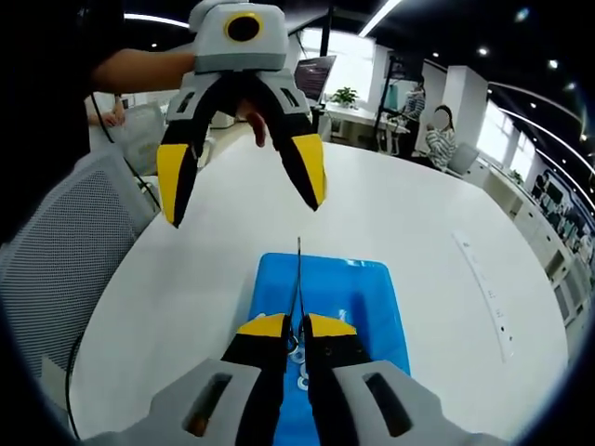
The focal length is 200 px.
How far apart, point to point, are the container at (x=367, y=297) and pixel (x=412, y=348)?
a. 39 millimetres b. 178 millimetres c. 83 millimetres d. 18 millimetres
c
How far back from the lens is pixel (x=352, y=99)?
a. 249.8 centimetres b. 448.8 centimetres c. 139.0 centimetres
a
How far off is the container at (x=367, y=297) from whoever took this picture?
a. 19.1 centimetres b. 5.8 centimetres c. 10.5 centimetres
a
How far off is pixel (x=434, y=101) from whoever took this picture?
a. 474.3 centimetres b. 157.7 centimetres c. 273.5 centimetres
c
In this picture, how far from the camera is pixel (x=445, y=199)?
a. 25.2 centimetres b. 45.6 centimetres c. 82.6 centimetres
b
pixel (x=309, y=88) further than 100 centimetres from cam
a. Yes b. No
b
